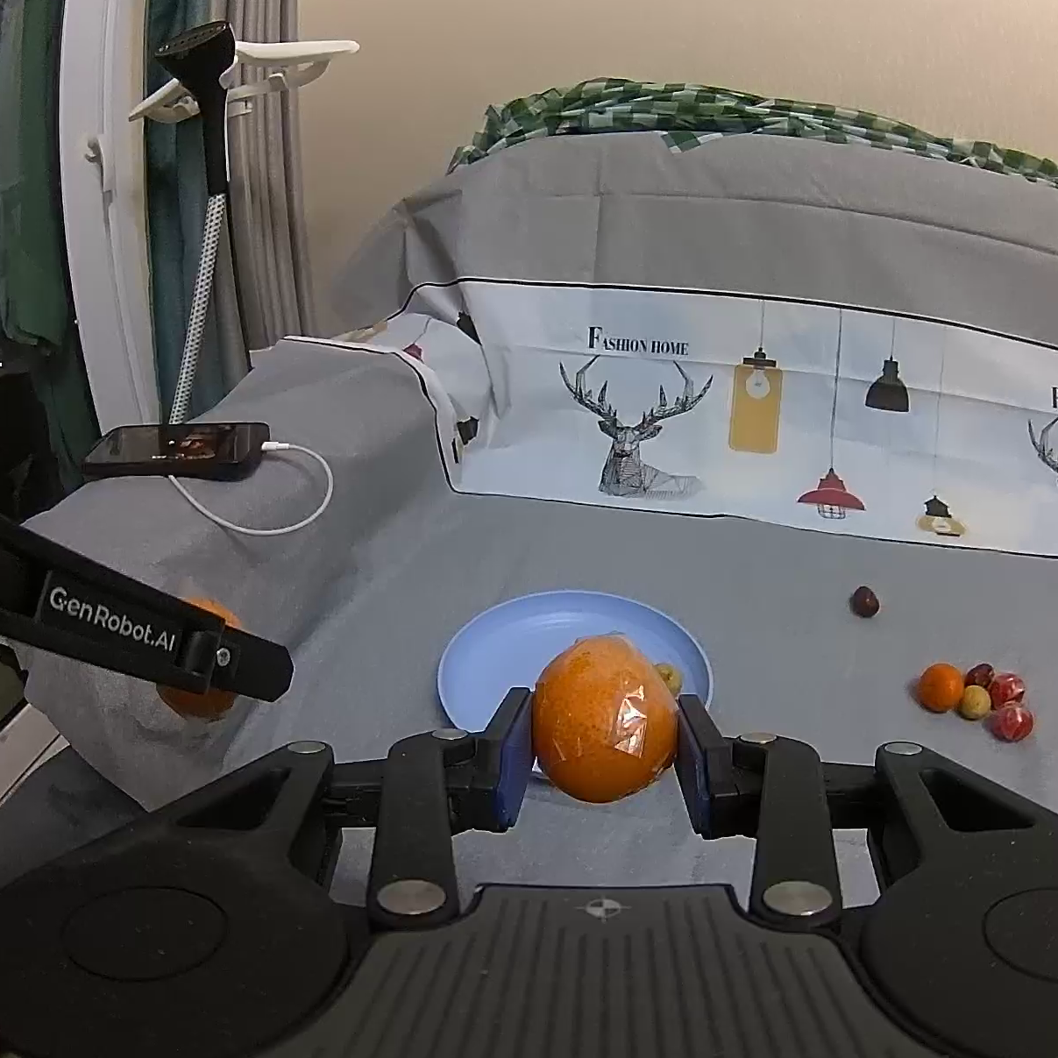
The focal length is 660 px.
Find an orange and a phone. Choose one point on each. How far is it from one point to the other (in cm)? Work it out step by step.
Orange: pixel (604, 711), depth ≈ 12.3 cm
Phone: pixel (219, 450), depth ≈ 44.3 cm
Gap across the image ≈ 32.1 cm
Depth gap = 44.3 - 12.3 = 32.0 cm
Total distance = sqrt(gap across the image^2 + depth gap^2) = sqrt(32.1^2 + 32.0^2) = 45.3 cm
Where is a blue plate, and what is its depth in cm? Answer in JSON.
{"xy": [512, 640], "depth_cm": 51.7}
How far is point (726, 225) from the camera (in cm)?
73.1
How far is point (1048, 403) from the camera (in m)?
0.689
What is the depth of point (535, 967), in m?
0.048
